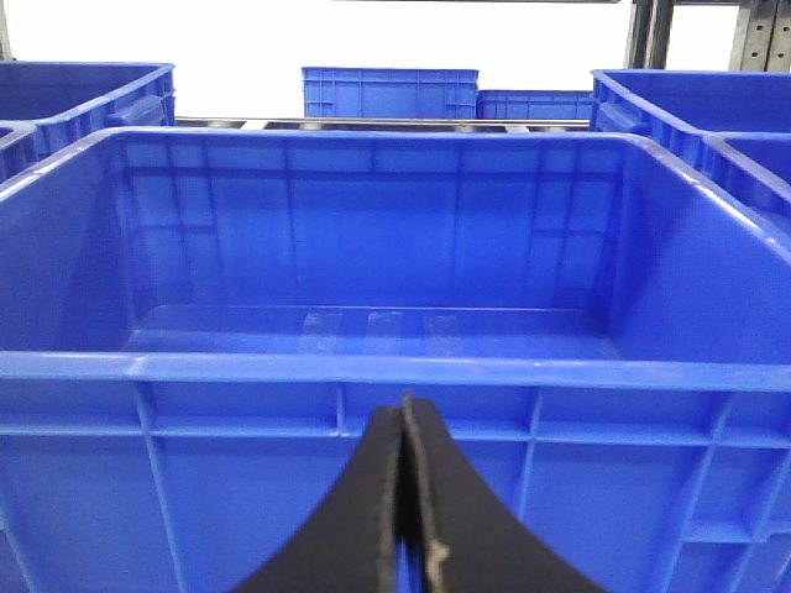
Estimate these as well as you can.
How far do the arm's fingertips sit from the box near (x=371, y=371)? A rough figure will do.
8 centimeters.

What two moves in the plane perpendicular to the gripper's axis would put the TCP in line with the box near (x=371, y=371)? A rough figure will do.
1 centimeter left / 3 centimeters down.

